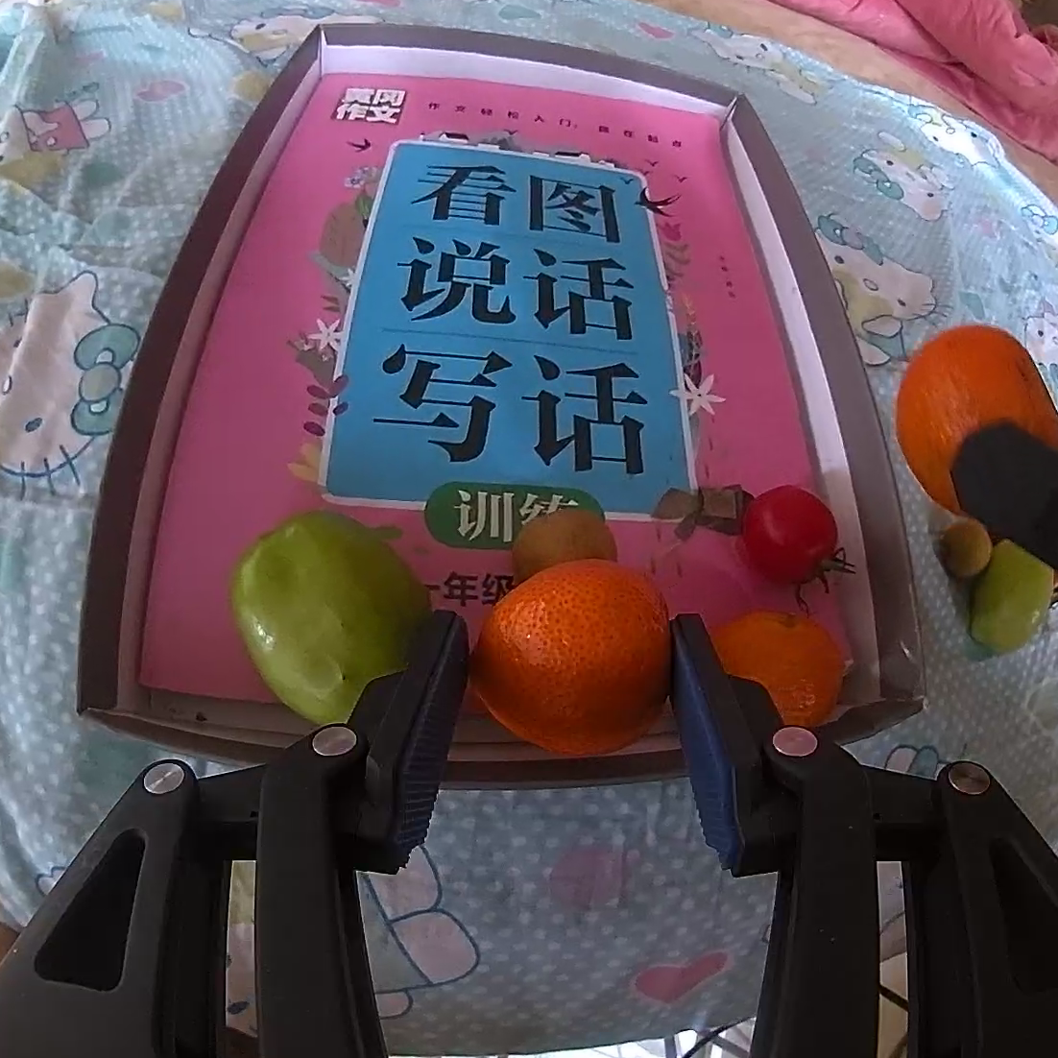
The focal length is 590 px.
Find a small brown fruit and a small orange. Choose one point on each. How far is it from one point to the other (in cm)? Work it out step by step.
Small brown fruit: pixel (560, 539), depth ≈ 14.5 cm
Small orange: pixel (781, 663), depth ≈ 13.4 cm
Gap across the image ≈ 6.2 cm
Depth gap = 14.5 - 13.4 = 1.1 cm
Distance = sqrt(gap across the image^2 + depth gap^2) = sqrt(6.2^2 + 1.1^2) = 6.3 cm
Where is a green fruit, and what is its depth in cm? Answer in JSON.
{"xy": [1006, 606], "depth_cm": 19.1}
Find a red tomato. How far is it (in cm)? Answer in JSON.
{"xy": [787, 531], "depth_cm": 16.3}
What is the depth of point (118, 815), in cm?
5.3
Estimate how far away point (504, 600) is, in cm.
11.7
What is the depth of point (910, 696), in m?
0.15
